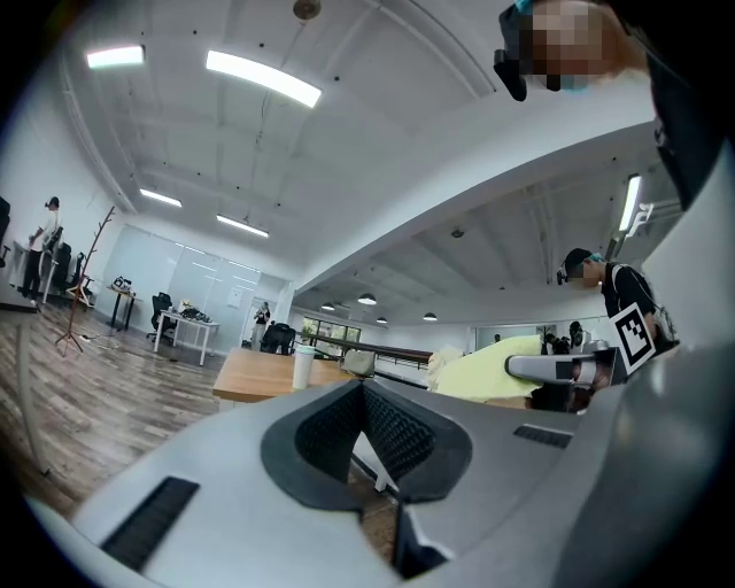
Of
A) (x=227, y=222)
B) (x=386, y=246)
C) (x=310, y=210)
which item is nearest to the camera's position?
(x=386, y=246)

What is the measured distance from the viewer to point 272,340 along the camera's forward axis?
299.3cm

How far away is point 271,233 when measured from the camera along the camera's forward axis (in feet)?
14.86

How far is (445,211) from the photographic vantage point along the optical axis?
1.34m

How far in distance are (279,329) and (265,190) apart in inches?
119.26

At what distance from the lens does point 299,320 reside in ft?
23.04

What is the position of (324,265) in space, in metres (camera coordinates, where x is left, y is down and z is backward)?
(0.765, -0.570, -3.291)

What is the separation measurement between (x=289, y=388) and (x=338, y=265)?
2.34 m

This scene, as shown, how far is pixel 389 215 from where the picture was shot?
1.86 m

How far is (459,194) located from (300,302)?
23.124 feet

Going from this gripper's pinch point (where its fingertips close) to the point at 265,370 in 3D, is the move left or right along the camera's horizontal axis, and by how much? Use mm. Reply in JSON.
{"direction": "left", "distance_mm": 562}

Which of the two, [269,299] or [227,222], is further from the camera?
[269,299]

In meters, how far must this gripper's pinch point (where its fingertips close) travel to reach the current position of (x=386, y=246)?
2.04

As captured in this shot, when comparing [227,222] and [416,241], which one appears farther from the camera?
[416,241]

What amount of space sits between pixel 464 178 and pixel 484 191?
0.19 metres

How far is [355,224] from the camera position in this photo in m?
2.67

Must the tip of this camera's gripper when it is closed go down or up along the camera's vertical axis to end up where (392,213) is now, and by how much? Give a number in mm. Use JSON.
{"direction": "up", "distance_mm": 986}

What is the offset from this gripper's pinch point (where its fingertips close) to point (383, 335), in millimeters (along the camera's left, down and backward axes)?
(-846, 1779, -7537)

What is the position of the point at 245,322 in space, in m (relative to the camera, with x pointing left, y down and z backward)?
(3.096, 0.704, -4.000)

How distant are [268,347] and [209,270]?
2777 millimetres

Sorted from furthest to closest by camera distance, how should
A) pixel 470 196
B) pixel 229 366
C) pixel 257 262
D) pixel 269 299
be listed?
1. pixel 269 299
2. pixel 257 262
3. pixel 470 196
4. pixel 229 366

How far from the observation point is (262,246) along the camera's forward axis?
4453 millimetres

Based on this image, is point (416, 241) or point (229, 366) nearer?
point (229, 366)

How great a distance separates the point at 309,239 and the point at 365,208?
8.940ft

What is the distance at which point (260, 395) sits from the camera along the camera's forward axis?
51.2 centimetres

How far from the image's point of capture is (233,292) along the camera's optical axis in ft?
12.81

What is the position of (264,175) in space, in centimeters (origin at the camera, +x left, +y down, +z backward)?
(201.1, -244.3, -282.9)
